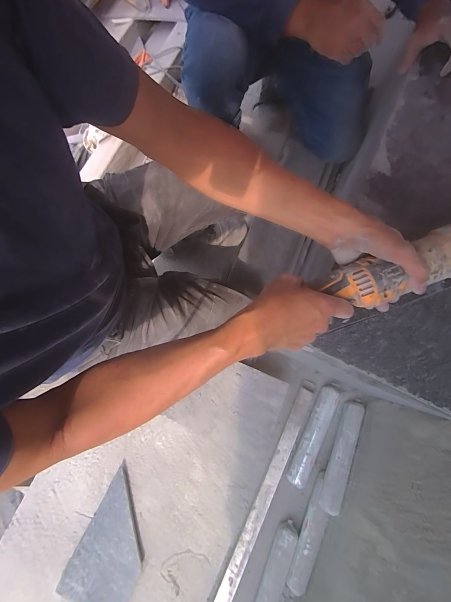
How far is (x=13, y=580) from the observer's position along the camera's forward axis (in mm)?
772

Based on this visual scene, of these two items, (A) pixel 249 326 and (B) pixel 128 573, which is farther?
(B) pixel 128 573

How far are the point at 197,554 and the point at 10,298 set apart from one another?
867mm

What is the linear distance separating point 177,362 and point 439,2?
81.4 cm

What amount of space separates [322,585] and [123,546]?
0.490 meters

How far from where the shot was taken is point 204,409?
716 millimetres

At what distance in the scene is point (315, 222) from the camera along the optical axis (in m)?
0.351

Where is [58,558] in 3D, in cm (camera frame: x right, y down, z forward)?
(-44.0, 67.6, 77.3)

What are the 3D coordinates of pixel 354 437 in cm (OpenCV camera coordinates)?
(33.6, 35.1, 73.3)

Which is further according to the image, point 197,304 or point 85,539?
point 85,539

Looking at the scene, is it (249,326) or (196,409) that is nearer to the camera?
(249,326)

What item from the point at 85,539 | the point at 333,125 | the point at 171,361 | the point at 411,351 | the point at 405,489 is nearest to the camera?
the point at 171,361

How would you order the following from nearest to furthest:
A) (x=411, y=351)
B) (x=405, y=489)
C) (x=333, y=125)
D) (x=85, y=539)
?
1. (x=411, y=351)
2. (x=405, y=489)
3. (x=333, y=125)
4. (x=85, y=539)

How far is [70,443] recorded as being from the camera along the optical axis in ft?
0.883

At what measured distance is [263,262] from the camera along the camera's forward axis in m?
0.799

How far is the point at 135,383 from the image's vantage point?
0.288 m

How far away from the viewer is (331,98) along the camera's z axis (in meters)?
0.670

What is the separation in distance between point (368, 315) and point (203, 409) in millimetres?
472

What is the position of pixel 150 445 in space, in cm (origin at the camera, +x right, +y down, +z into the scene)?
(-21.0, 40.2, 80.3)

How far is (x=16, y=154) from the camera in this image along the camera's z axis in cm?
18.9

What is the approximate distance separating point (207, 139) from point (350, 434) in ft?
2.521

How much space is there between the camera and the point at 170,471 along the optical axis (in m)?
0.792

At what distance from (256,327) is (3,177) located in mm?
251
